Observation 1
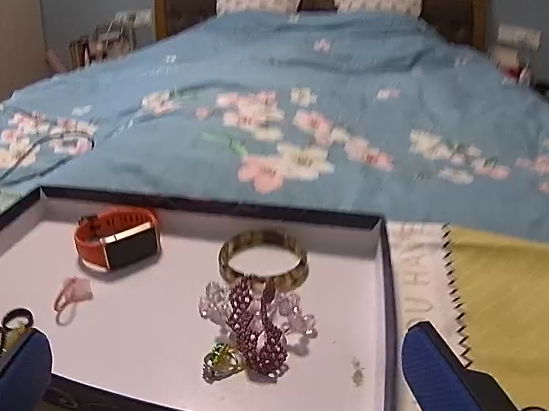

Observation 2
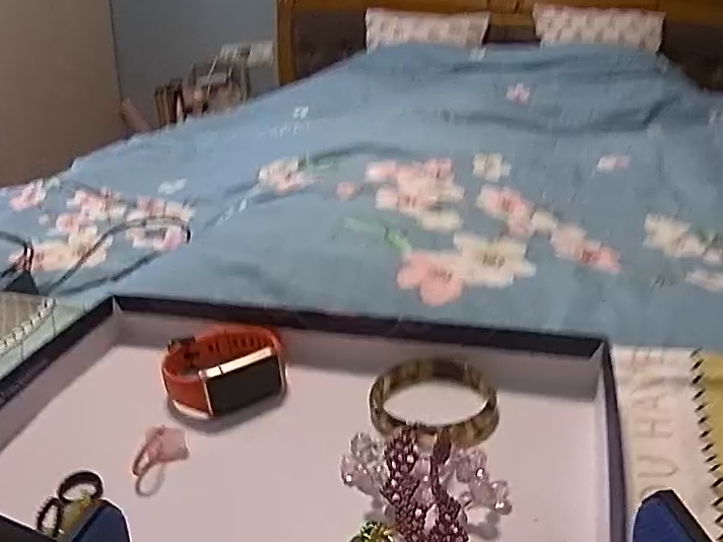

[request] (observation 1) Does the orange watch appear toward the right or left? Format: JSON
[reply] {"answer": "left"}
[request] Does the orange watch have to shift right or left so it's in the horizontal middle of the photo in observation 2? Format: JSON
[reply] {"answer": "right"}
